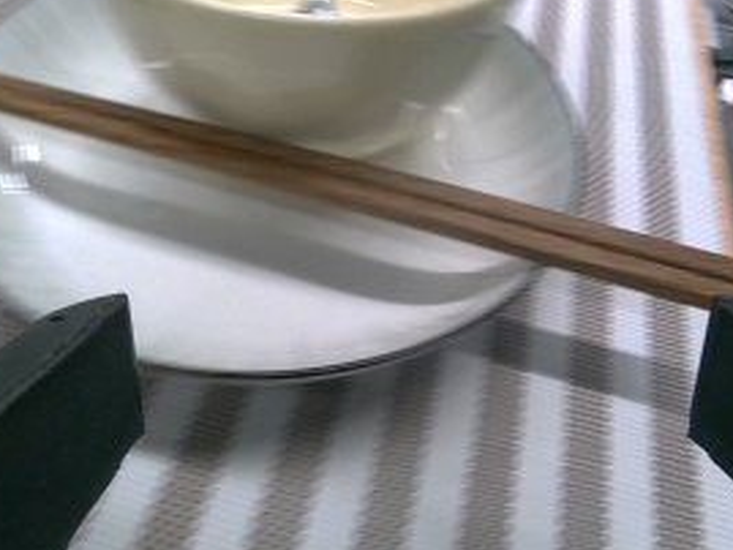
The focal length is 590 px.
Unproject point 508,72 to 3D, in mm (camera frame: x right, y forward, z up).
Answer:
(48, 202, 69)

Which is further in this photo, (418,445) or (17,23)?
(17,23)

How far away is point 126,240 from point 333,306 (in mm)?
61

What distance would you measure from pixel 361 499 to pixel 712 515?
85 mm

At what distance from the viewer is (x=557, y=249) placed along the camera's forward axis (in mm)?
139

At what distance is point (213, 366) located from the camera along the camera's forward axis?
4.78 inches

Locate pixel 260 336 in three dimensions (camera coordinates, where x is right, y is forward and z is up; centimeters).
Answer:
(-2.7, 14.8, -1.5)

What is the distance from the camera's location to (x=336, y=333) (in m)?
0.15

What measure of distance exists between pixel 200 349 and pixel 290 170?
0.162ft

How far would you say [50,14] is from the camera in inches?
7.47

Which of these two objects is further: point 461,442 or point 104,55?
point 104,55

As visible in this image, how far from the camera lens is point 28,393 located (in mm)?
63

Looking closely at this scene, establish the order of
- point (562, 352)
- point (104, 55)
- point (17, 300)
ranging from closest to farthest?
point (17, 300), point (562, 352), point (104, 55)

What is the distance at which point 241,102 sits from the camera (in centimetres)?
14.3

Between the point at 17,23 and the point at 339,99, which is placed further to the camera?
the point at 17,23

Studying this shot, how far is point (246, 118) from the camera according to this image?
0.15 meters

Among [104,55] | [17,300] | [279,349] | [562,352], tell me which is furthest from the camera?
[104,55]

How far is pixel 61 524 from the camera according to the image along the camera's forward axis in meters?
0.07

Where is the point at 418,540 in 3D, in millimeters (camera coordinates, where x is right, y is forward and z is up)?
(12, 132, -60)

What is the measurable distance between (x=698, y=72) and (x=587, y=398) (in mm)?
178

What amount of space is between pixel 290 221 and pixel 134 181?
0.05 meters

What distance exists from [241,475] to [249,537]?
0.046ft

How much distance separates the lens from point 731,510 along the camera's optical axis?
5.62 inches
